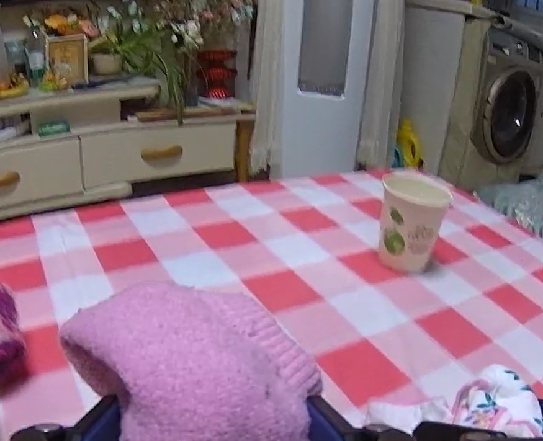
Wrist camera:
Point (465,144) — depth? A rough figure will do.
Approximately 6 feet.

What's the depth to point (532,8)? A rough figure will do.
Approximately 8 feet.

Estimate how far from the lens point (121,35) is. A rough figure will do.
Approximately 5 feet.

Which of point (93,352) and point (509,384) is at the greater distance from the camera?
Point (509,384).

